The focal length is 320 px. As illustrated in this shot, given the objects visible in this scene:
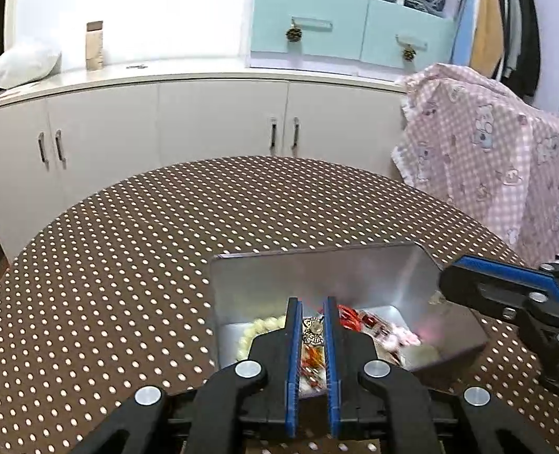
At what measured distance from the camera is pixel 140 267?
266 mm

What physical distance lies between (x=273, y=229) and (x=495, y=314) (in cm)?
24.3

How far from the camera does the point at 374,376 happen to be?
0.073 meters

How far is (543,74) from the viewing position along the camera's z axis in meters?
0.945

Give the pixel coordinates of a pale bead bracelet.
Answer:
[258,330]

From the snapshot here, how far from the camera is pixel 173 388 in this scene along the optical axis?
17.7 cm

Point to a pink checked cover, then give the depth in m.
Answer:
(504, 165), 0.667 m

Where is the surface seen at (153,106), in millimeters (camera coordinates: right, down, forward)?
(-369, -343, 838)

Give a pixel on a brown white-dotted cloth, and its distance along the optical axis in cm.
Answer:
(127, 269), 26.1 cm

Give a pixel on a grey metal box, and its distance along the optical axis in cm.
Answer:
[310, 269], 20.4 cm

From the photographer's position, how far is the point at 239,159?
18.20 inches

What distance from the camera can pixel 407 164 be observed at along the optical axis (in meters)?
1.052

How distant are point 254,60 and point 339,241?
2.652ft

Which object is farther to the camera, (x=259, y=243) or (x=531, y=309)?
(x=259, y=243)

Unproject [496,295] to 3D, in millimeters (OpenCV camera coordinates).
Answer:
(85, 28, 106)

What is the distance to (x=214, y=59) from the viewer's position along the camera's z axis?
1.131 meters

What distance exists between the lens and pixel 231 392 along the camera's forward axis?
71 mm

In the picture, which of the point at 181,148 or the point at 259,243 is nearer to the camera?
the point at 259,243

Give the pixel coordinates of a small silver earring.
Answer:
(311, 328)

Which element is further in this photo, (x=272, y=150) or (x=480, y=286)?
(x=272, y=150)

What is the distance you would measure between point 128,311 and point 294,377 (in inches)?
7.57

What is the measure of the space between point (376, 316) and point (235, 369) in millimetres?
175
